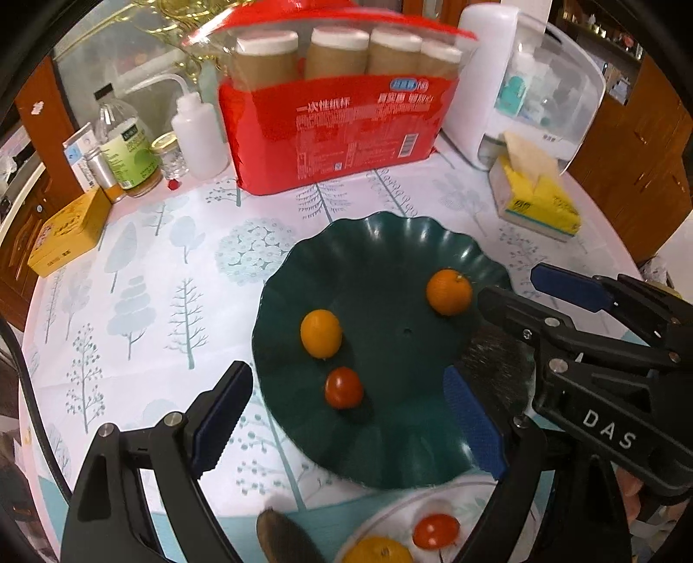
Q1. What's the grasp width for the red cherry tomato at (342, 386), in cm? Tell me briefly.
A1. To fit around the red cherry tomato at (342, 386), the fingers should spread 2.6 centimetres.

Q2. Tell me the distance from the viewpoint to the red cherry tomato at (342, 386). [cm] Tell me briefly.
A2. The red cherry tomato at (342, 386) appears at a camera distance of 17.5 centimetres.

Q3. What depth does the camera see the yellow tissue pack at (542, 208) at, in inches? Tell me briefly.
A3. Looking through the camera, the yellow tissue pack at (542, 208) is about 10.4 inches away.

